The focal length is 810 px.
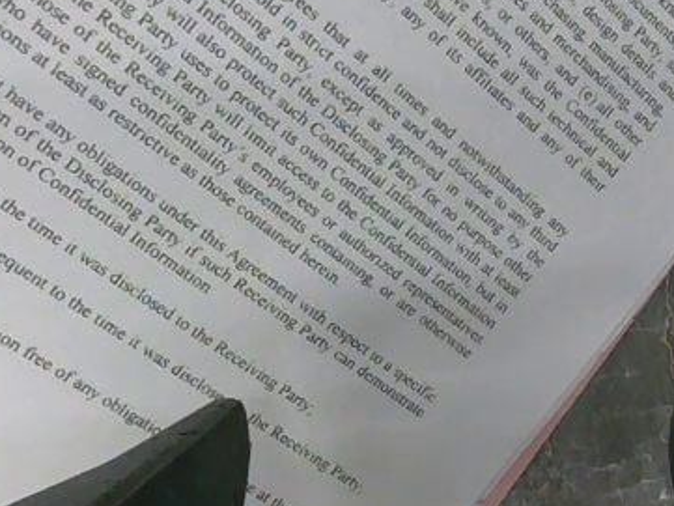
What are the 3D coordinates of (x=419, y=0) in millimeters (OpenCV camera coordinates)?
(17, -50, 166)

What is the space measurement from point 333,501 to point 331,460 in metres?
0.01

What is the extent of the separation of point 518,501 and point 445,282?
0.06m

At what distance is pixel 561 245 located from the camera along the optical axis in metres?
0.18

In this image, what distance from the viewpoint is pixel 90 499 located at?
9.8 centimetres

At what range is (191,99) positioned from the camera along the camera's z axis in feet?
0.54

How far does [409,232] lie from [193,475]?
2.94 inches

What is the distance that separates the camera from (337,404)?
0.18 m

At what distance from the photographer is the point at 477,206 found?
6.87 inches

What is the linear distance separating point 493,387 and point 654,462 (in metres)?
0.05

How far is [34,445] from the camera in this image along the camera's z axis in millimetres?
171

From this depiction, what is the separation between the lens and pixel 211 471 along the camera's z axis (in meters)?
0.13

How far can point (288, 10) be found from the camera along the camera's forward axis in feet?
0.54

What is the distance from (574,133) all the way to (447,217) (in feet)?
0.11

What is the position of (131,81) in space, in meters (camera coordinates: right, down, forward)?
(-0.038, -0.032, 0.164)

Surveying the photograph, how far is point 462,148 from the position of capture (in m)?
0.17

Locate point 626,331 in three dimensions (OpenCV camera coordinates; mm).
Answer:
(71, 19, 189)
